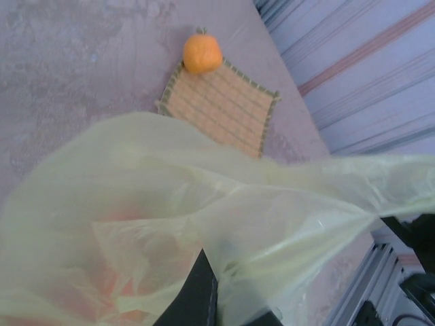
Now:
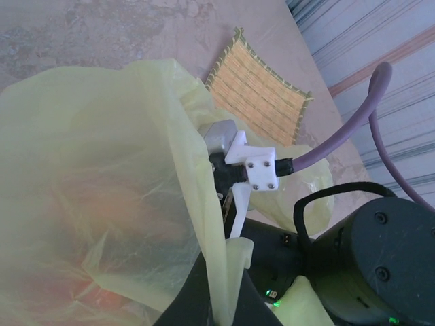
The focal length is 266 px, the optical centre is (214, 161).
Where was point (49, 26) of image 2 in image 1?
out of view
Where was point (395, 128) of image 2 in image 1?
[363, 125]
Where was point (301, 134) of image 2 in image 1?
[270, 134]
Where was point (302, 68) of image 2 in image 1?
[271, 68]
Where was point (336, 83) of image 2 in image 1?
[305, 83]
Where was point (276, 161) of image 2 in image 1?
moved
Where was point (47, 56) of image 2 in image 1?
out of view
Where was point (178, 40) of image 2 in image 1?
[137, 42]
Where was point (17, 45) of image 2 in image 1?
out of view
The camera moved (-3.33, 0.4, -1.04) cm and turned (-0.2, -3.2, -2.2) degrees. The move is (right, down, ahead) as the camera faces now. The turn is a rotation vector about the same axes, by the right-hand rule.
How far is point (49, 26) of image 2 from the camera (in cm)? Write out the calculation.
Same point in image 1: out of view, so can't triangulate
Depth ≈ 33.1 cm
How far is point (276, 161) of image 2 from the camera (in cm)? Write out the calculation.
Same point in image 1: it moved, so can't triangulate
Depth ≈ 14.6 cm
